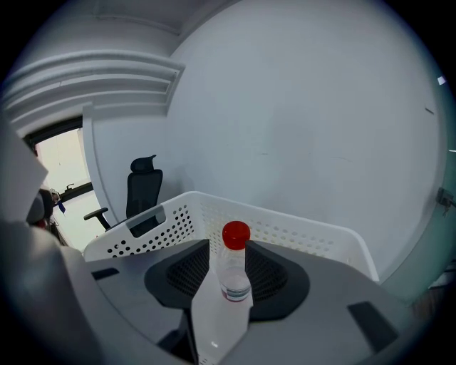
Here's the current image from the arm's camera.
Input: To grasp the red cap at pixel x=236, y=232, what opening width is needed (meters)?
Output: 0.031 m
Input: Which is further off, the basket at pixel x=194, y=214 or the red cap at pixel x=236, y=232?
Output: the basket
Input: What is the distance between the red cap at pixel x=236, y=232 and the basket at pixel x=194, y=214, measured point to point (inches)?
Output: 7.4 in
